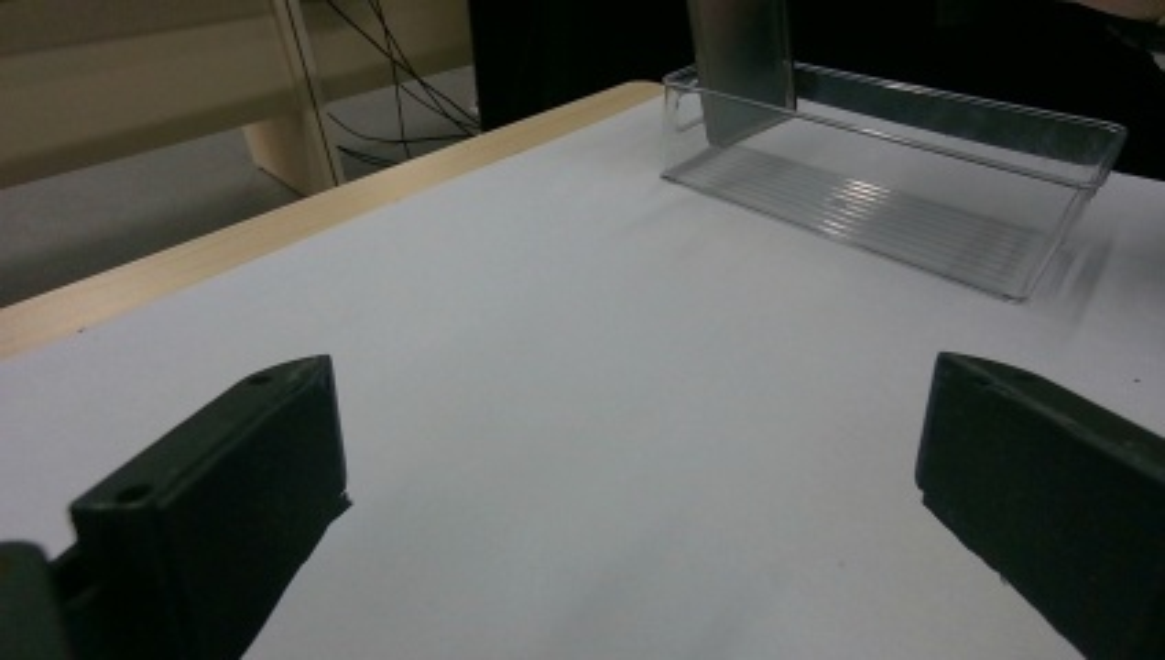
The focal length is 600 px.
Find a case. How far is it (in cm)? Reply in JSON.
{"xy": [743, 64], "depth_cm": 43.0}
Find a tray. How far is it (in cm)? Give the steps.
Pixel: (894, 207)
Endpoints: (666, 134), (1079, 214)
Span in the image = √((1079 - 666)² + (214 - 134)²) = 421 px
True span ≈ 25.2 cm
Distance = focal length · true span / span in the image = 600 · 25.2 / 421 = 35.9 cm
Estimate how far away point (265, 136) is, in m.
1.876
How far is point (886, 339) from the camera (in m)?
0.312
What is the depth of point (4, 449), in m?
0.252
